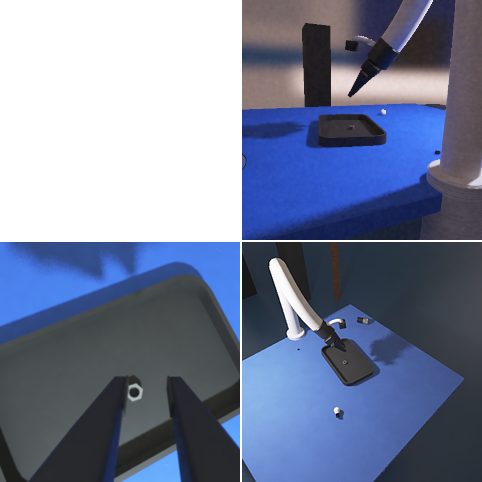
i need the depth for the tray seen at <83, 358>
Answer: Approximately 21.2 centimetres.
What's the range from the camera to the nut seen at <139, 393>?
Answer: About 19.8 centimetres from the camera.
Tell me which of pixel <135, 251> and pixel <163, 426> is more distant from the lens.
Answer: It's pixel <135, 251>.
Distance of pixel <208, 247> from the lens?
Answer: Around 23.7 centimetres.
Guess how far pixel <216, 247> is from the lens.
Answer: I'd say 23.7 centimetres.
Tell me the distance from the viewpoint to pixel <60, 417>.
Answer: Its depth is about 20.3 centimetres.
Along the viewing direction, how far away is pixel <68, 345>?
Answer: Approximately 21.4 centimetres.
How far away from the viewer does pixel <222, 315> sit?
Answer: I'd say 20.0 centimetres.
